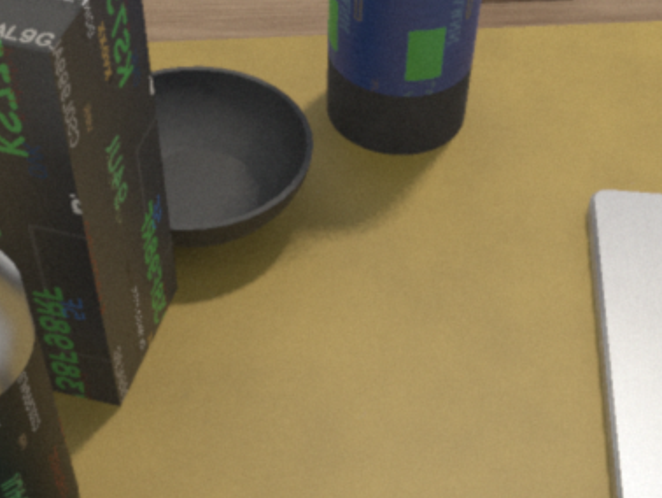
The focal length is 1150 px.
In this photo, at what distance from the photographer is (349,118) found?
598 mm

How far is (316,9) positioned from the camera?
1948mm

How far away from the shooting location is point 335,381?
1.652 ft

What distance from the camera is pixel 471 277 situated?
546 mm

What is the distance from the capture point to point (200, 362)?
510 millimetres

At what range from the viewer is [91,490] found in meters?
0.466
